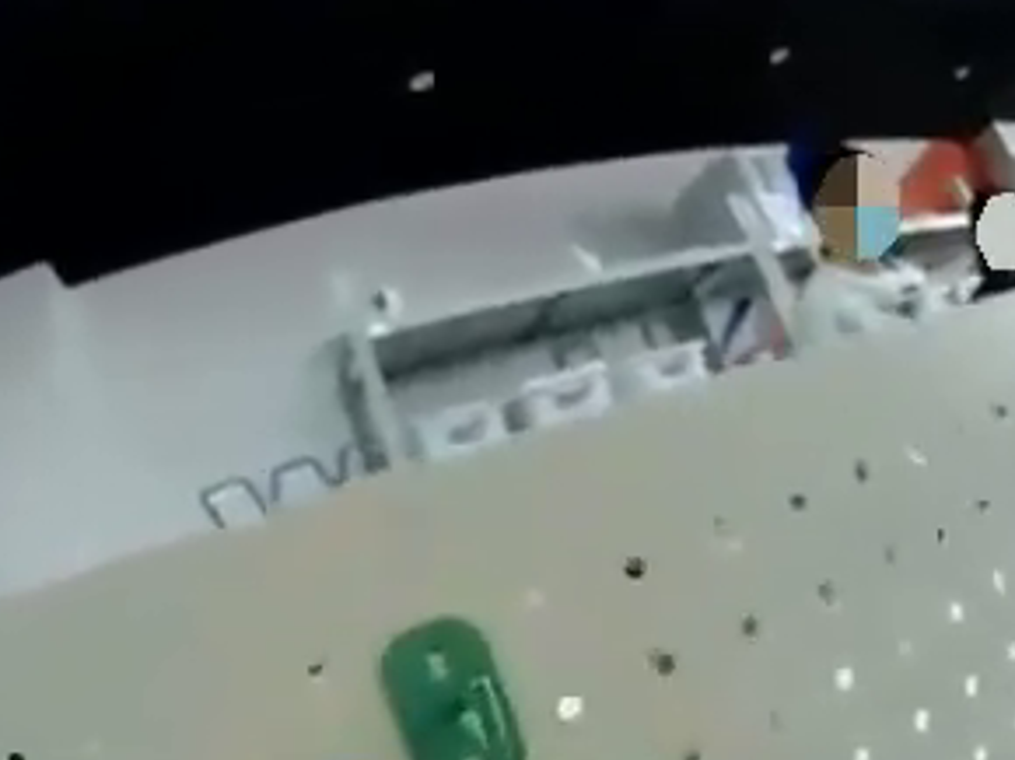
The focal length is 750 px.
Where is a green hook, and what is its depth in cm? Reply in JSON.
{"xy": [453, 712], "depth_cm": 16.3}
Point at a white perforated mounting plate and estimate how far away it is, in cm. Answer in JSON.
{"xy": [890, 649], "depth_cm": 18.2}
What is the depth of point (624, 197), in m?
3.11
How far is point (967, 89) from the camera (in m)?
3.04
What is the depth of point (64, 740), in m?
0.15
